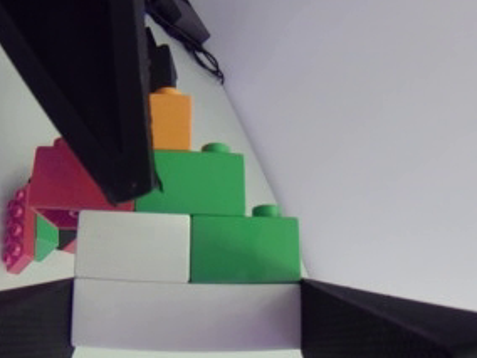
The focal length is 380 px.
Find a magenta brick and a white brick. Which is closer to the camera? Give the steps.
Magenta brick: at (17, 234), depth ~ 25.2 cm
White brick: at (182, 278), depth ~ 10.9 cm
Compare the depths: 10.9 < 25.2
Answer: white brick
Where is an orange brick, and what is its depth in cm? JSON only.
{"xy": [168, 118], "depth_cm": 12.2}
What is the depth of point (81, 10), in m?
0.075
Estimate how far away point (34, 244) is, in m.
0.251
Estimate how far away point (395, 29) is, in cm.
64.8
